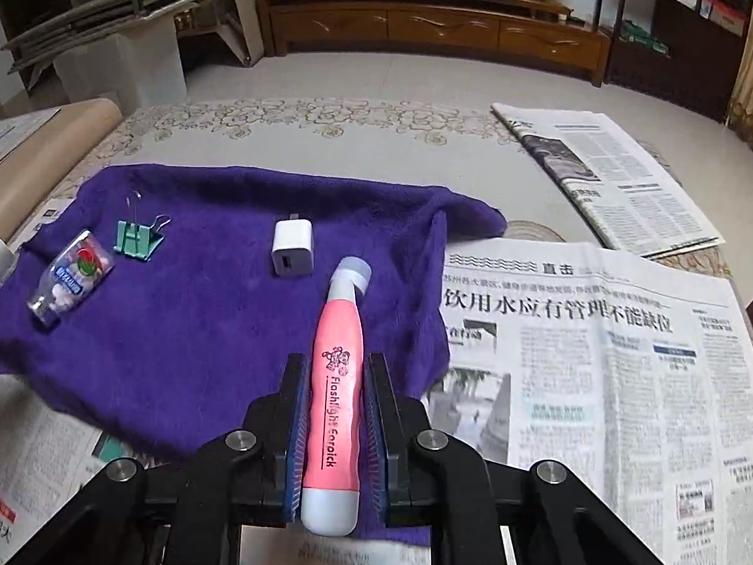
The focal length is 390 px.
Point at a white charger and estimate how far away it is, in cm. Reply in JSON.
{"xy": [294, 235], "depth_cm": 25.4}
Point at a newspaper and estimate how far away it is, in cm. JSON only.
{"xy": [629, 198], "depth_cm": 30.5}
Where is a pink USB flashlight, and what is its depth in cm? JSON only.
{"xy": [329, 501], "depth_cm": 9.2}
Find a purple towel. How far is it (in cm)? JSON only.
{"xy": [164, 355], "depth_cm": 22.8}
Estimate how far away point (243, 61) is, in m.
1.799
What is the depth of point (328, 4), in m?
1.613
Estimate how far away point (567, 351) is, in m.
0.210
